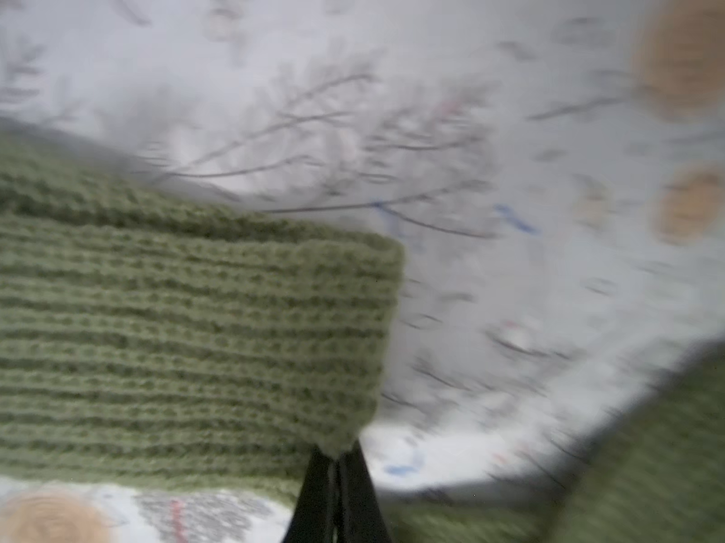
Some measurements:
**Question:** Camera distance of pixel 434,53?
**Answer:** 3.2in

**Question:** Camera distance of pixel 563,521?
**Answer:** 4.2in

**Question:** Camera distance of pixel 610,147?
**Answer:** 3.6in

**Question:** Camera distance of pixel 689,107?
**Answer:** 3.6in

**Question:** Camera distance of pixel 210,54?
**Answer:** 2.9in

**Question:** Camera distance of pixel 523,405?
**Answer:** 4.4in

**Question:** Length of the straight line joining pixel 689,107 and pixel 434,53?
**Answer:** 2.8in

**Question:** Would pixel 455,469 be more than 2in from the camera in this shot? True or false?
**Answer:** true

